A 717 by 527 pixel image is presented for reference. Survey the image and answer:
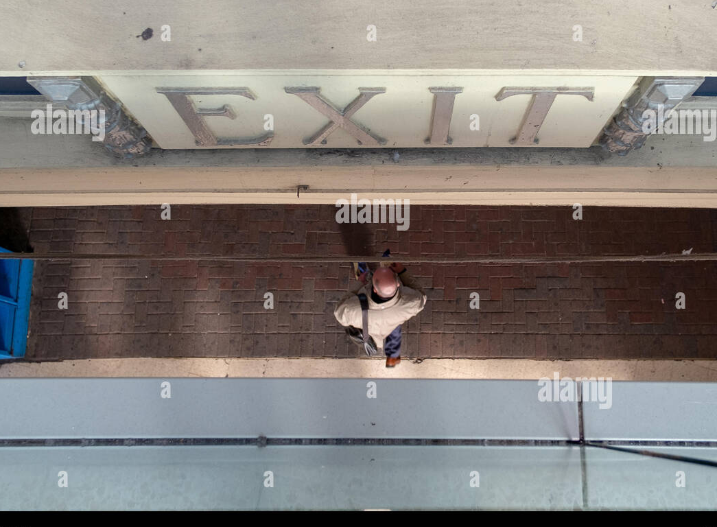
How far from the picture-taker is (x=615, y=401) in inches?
85.5

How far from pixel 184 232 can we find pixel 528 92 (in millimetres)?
3923

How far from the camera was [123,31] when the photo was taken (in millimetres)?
2374

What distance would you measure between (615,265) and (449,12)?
3798 mm

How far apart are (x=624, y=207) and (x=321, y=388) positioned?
14.6 feet

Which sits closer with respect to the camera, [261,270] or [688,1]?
[688,1]

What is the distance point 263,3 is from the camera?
92.3 inches

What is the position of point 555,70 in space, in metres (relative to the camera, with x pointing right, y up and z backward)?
(0.86, 0.84, -2.30)

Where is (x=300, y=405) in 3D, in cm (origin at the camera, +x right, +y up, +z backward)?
(-22, -56, -215)

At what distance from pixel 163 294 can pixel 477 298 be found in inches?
122

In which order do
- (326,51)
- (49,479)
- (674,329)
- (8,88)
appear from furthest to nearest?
(674,329)
(8,88)
(326,51)
(49,479)

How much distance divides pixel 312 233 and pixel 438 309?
1.46 meters

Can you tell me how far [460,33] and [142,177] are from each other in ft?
7.57

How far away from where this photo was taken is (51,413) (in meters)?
2.17

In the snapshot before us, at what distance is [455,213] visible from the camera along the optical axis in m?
5.44

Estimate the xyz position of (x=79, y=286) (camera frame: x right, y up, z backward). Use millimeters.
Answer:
(-2769, -225, -5470)

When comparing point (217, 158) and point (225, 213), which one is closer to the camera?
point (217, 158)

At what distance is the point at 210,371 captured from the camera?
528cm

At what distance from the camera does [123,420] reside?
2.14 m

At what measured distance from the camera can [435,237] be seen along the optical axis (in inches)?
212

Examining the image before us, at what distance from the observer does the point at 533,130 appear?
3.03 metres

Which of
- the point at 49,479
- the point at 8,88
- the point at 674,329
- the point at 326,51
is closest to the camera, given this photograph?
the point at 49,479

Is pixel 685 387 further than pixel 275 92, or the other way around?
pixel 275 92
